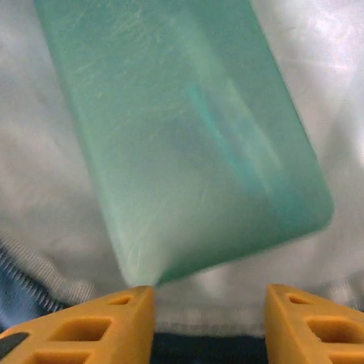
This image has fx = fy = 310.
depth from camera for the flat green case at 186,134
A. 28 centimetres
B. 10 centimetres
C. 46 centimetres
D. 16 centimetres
B. 10 centimetres
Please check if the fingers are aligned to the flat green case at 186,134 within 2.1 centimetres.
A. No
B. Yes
A. No
